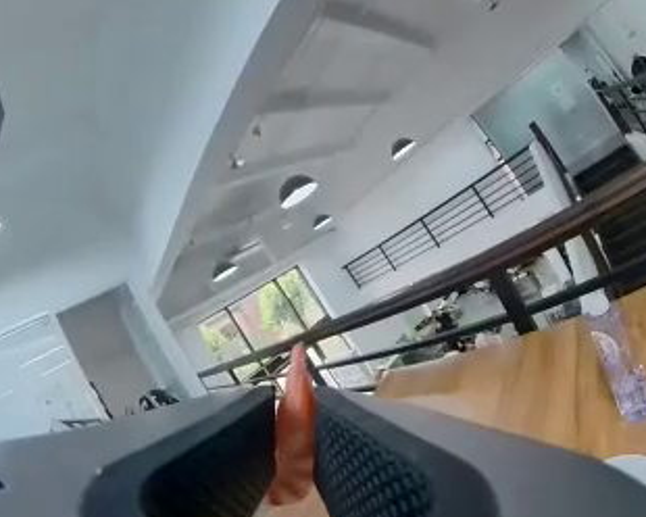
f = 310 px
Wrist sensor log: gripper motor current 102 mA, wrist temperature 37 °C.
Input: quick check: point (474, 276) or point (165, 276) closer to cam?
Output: Point (474, 276)
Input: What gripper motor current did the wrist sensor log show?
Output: The gripper motor current was 102 mA.
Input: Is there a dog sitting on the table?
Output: No, there is no dog on the table.
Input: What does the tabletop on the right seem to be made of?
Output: Light brown wood
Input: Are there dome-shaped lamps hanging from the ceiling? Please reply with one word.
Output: Yes
